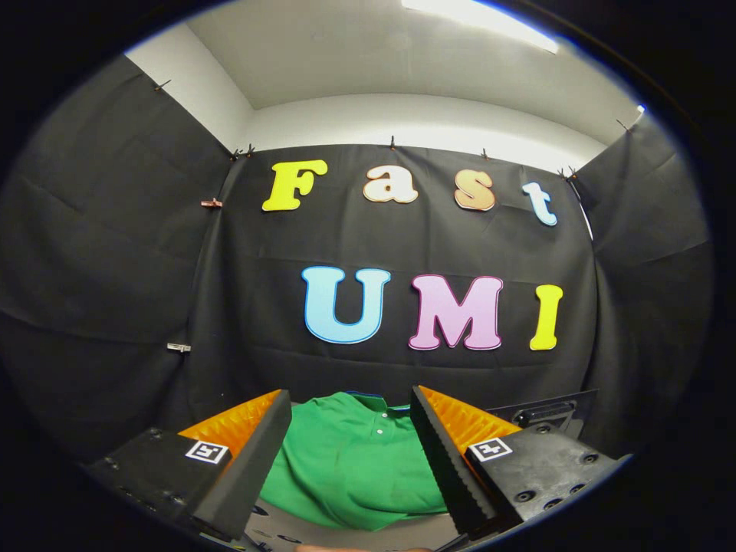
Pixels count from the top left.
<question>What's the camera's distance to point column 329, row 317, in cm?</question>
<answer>About 93.1cm.</answer>
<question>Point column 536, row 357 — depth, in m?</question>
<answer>About 0.836m.</answer>
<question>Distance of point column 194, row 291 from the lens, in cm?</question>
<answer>About 91.5cm.</answer>
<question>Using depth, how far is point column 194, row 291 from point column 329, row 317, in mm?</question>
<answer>About 624mm.</answer>
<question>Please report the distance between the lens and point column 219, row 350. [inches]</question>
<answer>About 35.9in.</answer>
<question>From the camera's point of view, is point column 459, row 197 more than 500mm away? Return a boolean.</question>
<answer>True</answer>
